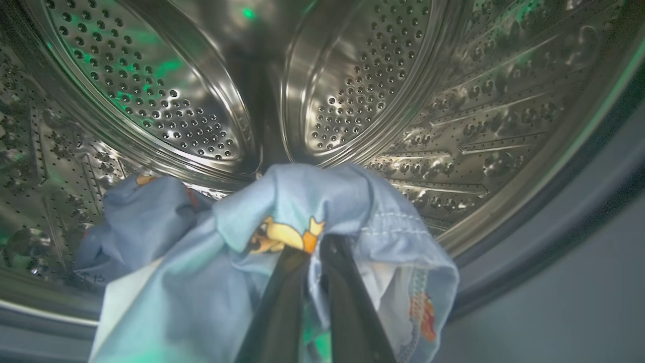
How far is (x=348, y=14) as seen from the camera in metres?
0.29

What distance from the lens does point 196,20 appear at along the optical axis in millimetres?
272

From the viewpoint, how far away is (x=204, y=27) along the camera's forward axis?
277mm

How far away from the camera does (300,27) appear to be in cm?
28.8

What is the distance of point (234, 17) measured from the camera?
271 mm

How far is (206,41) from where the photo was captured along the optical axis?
0.29m

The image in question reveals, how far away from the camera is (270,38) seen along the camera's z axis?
0.945 feet
